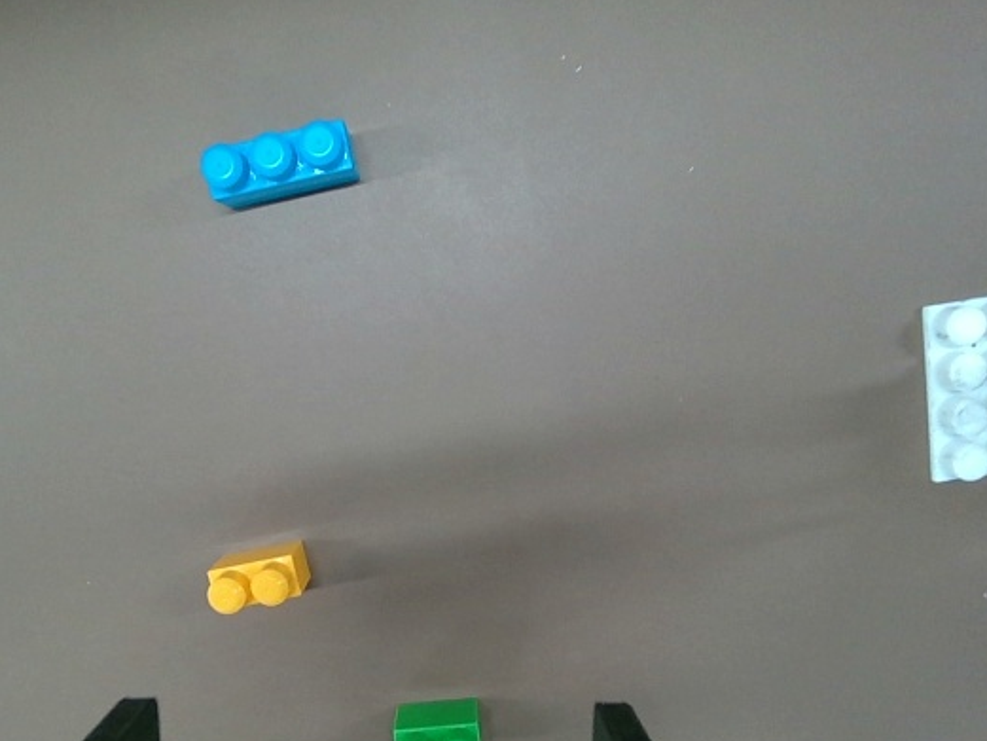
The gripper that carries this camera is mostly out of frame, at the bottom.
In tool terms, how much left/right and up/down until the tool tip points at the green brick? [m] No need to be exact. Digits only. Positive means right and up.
[+0.02, -0.18]
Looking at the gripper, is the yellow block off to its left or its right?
left
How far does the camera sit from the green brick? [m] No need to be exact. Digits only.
0.53
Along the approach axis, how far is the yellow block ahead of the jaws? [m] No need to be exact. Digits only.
0.33
